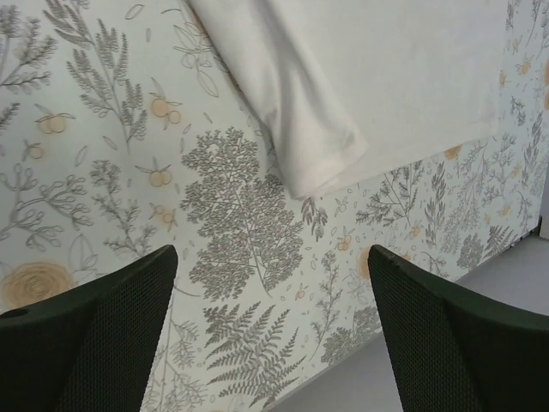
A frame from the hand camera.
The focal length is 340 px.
Question: between the point at 57,301 and the point at 259,54 which is further from camera
Answer in a sentence.
Answer: Between the point at 57,301 and the point at 259,54, the object deeper in the scene is the point at 259,54.

Question: Looking at this photo, what's the depth of the point at 223,68? Roughly is fine. Answer in a sentence.
Answer: The point at 223,68 sits 9 inches from the camera.

Question: What's the camera's distance to the point at 21,144? Roughly is fine. Answer in a sentence.
Answer: The estimated depth of the point at 21,144 from the camera is 7 inches.

Question: The point at 203,75 and the point at 245,280: which is further from the camera? Answer in a sentence.
Answer: As for the point at 203,75 and the point at 245,280, the farther away is the point at 245,280.

